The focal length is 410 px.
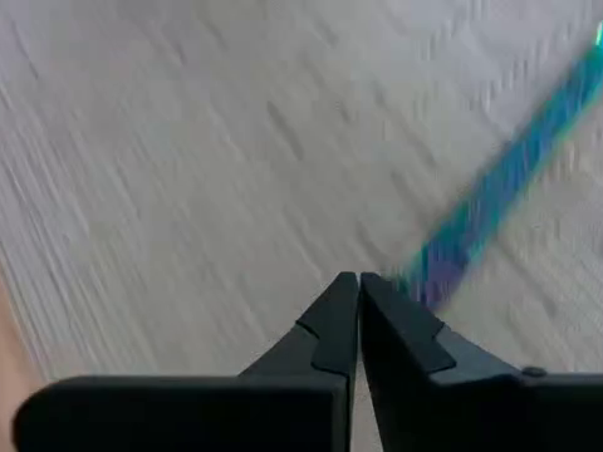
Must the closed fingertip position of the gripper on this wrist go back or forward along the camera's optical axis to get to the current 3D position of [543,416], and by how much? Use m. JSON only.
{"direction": "back", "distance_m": 0.073}

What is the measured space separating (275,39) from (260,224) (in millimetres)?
70

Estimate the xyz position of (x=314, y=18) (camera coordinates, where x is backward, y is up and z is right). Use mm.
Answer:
(-151, 77, 5)

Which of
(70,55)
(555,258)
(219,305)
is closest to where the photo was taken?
(555,258)

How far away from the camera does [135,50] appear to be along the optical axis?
0.181 metres

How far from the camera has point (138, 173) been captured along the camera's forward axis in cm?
17.1

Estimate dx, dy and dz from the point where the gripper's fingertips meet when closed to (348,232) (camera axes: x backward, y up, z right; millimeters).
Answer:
(-27, 17, -2)

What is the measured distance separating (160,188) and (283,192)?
53mm

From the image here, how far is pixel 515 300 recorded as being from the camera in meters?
0.116

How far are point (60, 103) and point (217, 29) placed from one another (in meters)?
0.084

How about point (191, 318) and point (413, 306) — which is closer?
point (413, 306)

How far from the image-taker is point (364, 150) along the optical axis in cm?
13.7

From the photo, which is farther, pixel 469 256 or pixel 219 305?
pixel 219 305

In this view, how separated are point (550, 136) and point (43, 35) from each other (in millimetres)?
225

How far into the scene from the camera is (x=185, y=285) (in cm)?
15.6

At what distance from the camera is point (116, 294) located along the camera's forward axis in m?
0.168

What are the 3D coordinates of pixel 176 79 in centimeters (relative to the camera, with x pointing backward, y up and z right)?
(-17.0, 6.0, -5.1)

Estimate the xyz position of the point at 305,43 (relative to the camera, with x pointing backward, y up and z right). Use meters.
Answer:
(-0.150, 0.067, 0.002)

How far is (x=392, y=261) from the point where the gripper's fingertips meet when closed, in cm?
2.5

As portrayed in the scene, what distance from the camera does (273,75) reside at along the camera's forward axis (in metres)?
0.154

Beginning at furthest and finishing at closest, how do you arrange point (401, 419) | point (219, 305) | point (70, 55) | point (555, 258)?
point (70, 55) → point (219, 305) → point (555, 258) → point (401, 419)

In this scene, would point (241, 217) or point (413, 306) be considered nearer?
point (413, 306)

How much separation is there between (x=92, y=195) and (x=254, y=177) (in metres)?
0.076

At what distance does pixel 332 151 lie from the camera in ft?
0.464

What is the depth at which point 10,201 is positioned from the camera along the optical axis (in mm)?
197

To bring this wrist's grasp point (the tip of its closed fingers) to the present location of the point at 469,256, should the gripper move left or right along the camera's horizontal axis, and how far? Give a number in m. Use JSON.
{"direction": "right", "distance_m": 0.033}
